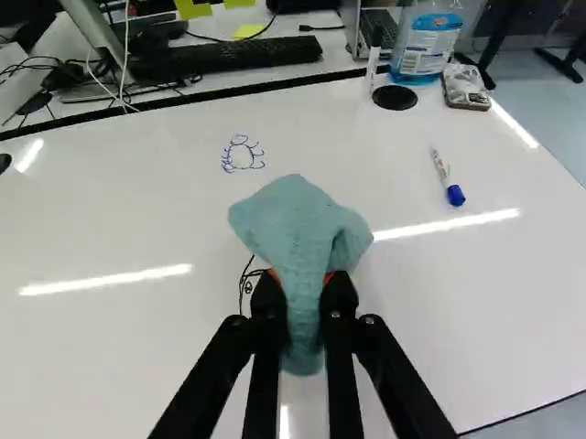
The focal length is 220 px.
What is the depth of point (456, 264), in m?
0.267
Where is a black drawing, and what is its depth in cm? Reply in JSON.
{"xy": [245, 278], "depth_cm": 27.2}
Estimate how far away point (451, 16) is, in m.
0.358
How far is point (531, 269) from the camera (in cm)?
25.9
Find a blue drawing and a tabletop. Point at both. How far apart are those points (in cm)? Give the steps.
Blue drawing: at (243, 155), depth ~ 38.2 cm
Tabletop: at (476, 311), depth ~ 23.9 cm
Difference in the image plane ~ 36.9 cm
Depth difference = 38.2 - 23.9 = 14.3 cm
Total distance = sqrt(difference in the image plane**2 + depth difference**2) = sqrt(36.9**2 + 14.3**2) = 39.6 cm
